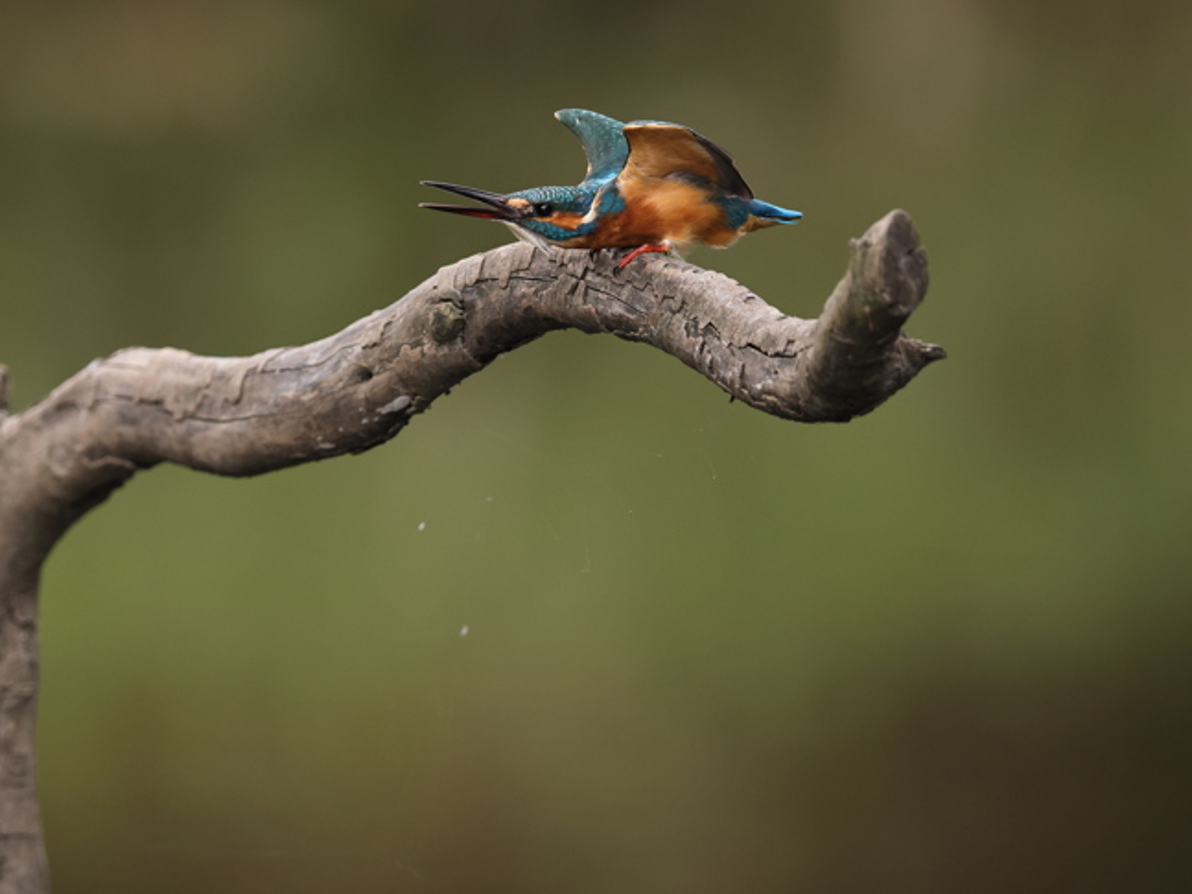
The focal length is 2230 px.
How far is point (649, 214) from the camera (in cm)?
94.5
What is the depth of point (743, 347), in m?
0.870
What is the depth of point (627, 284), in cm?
94.4
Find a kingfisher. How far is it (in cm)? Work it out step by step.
Pixel: (629, 194)
Endpoints: (422, 205), (798, 212)
Apparent size = √((798 − 422)² + (212 − 205)²) = 376 px
Real size ≈ 16.0 cm
Depth = focal length × real size / apparent size = 2230 × 16.0 / 376 = 94.9 cm
